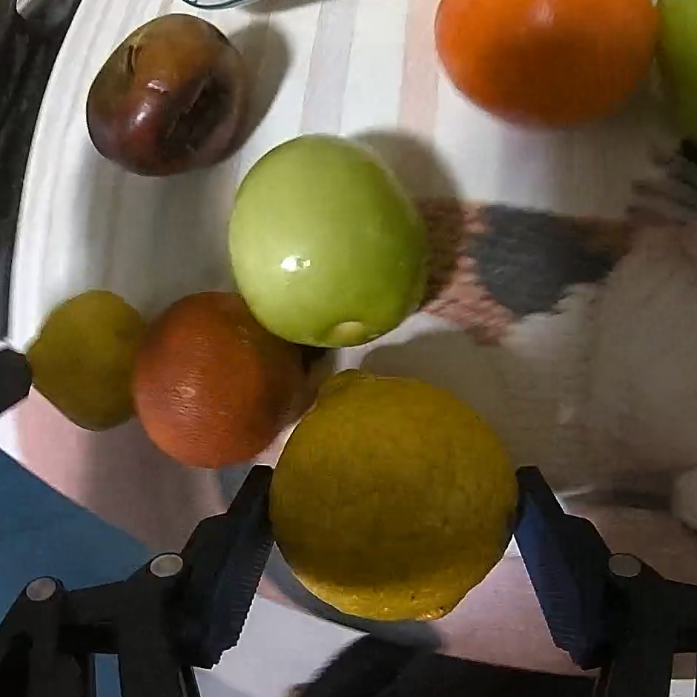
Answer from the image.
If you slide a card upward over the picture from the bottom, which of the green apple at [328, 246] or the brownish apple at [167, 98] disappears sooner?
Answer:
the green apple
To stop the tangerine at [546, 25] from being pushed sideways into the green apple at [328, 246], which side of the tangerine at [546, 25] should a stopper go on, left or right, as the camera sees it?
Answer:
left
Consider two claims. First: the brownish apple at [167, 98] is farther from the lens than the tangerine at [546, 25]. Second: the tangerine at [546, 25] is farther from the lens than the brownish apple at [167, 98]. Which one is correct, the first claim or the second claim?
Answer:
the first claim
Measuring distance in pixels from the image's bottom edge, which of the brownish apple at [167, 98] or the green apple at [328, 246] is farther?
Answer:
the brownish apple
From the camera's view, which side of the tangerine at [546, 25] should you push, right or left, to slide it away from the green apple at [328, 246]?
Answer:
left
